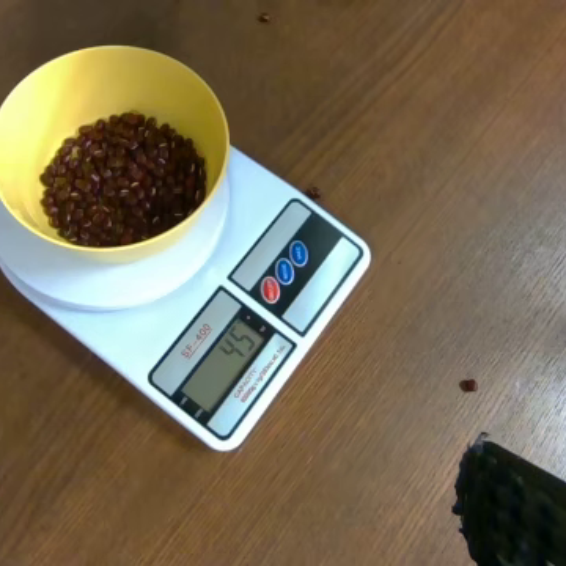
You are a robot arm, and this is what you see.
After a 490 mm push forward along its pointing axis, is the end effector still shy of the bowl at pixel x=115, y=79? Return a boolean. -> false
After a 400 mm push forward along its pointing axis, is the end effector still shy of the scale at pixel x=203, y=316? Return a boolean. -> false
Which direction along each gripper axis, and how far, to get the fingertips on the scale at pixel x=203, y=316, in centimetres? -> Move the gripper 1.5 cm to the left, 7.2 cm down and 18.2 cm forward.
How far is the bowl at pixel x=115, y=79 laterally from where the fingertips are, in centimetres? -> That's 6.4 cm to the left.
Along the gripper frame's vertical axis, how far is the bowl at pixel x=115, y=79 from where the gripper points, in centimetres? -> The up/down offset of the bowl at pixel x=115, y=79 from the tool axis, in the gripper's own frame, is 5.0 cm up.
